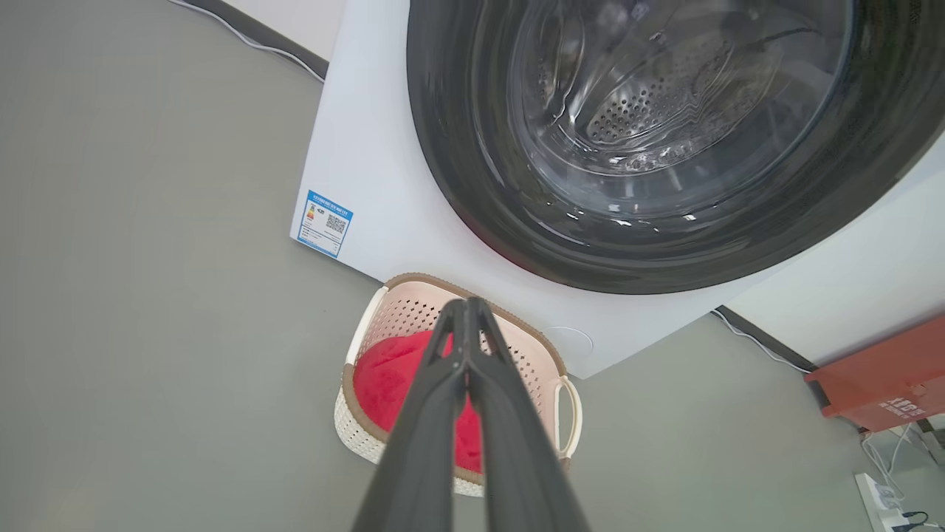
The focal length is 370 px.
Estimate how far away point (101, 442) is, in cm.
37.7
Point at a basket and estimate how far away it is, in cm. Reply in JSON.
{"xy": [404, 305], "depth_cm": 57.5}
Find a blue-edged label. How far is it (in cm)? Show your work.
Pixel: (326, 216)
Opposite edges: (302, 216), (346, 233)
Apparent size = sqrt((346 - 302)^2 + (233 - 216)^2) = 47 px
True size ≈ 7.5 cm
Depth = focal length * true size / apparent size = 370 * 7.5 / 47 = 59.0 cm
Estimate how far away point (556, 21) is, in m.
0.371
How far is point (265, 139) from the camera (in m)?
0.800
